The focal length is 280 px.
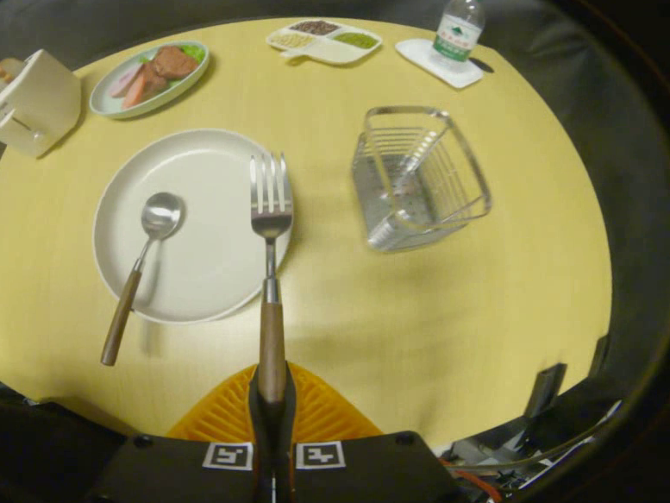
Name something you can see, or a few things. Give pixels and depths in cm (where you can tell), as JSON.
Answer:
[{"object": "spoon", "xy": [126, 306], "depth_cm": 18.6}, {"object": "wooden-handled fork", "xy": [271, 219]}, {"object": "empty wire cutlery holder", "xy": [419, 178]}]

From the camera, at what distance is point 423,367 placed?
0.24m

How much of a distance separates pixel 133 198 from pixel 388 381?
340mm

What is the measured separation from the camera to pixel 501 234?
0.951 feet

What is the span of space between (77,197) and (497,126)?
611 millimetres

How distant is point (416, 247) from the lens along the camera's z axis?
257mm

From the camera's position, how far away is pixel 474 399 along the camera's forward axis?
0.23 m

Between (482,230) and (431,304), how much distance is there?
0.11m

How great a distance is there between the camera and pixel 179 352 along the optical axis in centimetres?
22.1

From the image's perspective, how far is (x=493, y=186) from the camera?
0.31 metres

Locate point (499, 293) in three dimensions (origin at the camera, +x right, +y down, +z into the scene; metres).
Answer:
(0.184, 0.050, 0.271)

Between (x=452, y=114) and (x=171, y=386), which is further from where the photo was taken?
(x=452, y=114)

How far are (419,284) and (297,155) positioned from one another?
196 millimetres

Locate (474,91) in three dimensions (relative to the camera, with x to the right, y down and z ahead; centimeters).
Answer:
(25.5, -30.2, 35.8)

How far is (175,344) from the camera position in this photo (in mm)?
223

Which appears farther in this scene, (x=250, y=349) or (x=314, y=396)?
(x=250, y=349)

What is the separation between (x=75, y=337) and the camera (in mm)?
203
